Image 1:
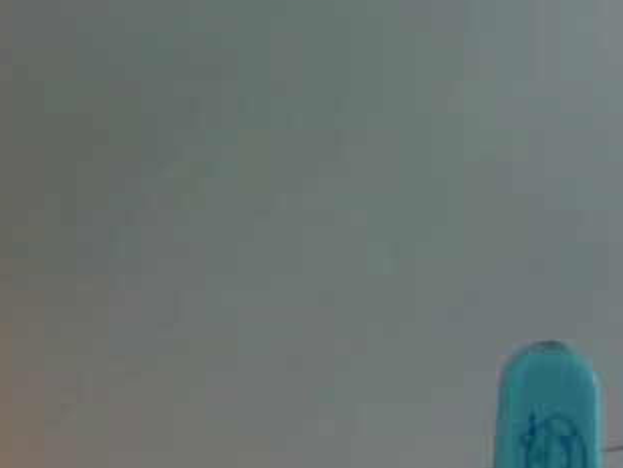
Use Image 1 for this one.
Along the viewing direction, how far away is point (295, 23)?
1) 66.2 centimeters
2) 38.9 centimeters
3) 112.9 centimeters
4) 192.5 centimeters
2) 38.9 centimeters
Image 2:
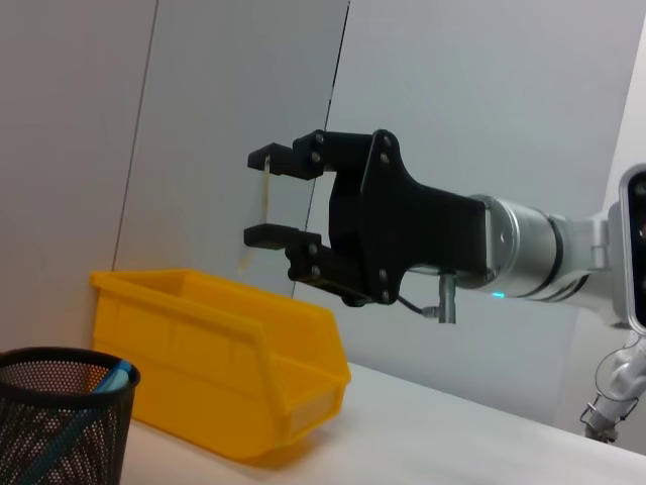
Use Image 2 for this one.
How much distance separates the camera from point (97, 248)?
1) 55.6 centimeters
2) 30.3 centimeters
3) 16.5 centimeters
1) 55.6 centimeters
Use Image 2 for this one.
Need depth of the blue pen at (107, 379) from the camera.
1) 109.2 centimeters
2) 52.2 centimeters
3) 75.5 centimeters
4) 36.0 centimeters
4) 36.0 centimeters
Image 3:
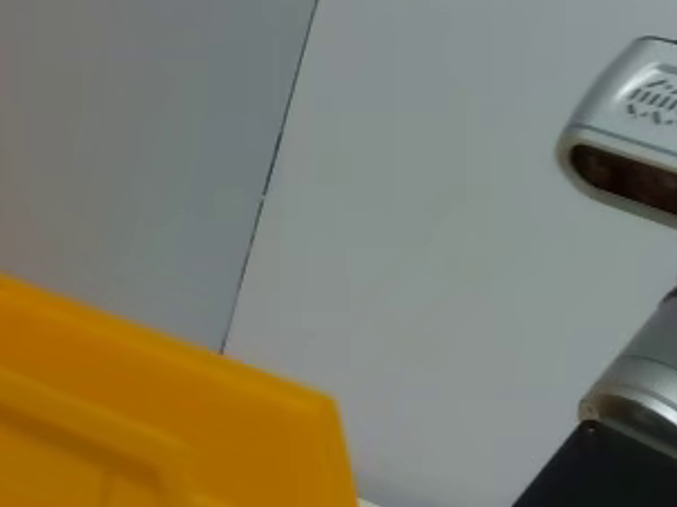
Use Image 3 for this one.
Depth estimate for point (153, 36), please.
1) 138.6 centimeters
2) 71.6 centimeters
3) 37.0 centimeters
2) 71.6 centimeters
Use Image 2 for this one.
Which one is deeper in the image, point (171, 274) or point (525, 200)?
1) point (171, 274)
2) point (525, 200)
2) point (525, 200)
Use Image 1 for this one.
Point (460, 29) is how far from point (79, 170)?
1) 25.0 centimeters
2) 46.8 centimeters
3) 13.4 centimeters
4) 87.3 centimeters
3) 13.4 centimeters
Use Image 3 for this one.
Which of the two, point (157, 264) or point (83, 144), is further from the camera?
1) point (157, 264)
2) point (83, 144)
1) point (157, 264)
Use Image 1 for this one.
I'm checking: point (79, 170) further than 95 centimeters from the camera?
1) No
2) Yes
1) No
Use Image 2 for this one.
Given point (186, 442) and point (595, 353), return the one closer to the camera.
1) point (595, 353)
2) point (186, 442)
2) point (186, 442)
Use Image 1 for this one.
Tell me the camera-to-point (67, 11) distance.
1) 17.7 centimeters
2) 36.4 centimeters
2) 36.4 centimeters
